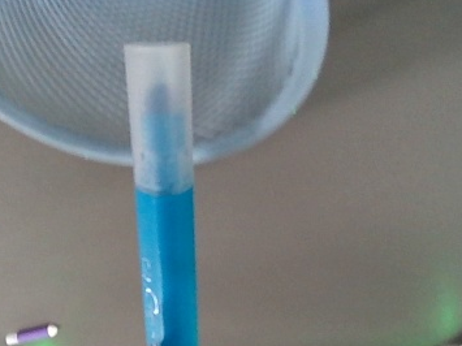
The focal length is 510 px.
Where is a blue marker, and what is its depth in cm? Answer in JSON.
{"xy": [159, 86], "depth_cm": 11.4}
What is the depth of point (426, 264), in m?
0.410
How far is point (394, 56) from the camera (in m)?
0.229
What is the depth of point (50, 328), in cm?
70.7
